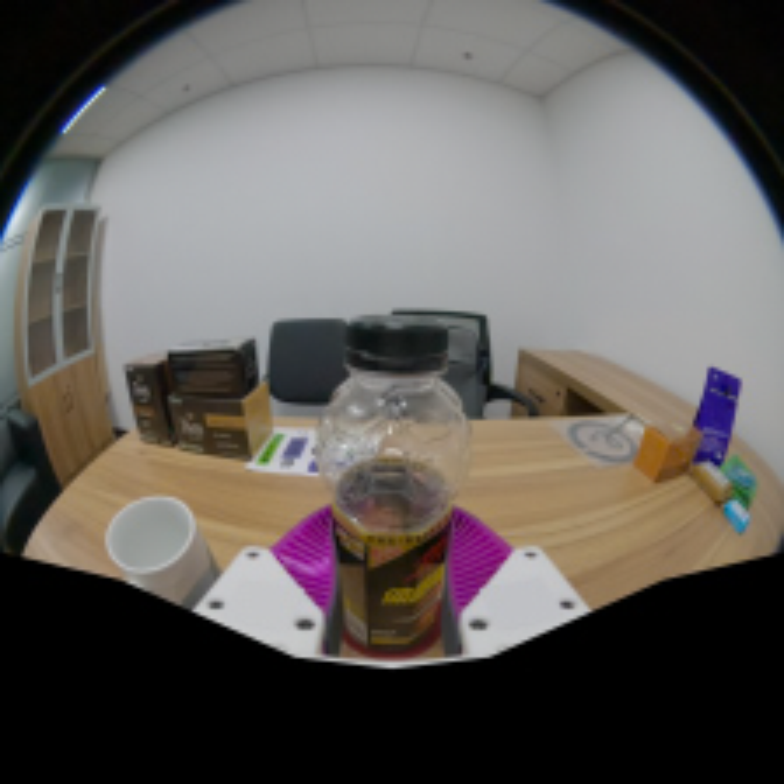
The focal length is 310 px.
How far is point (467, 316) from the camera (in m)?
1.30
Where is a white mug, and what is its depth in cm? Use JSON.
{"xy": [159, 544], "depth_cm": 18.0}
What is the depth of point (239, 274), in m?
1.48
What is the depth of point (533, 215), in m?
1.46
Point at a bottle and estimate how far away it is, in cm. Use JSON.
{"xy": [393, 442], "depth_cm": 10.7}
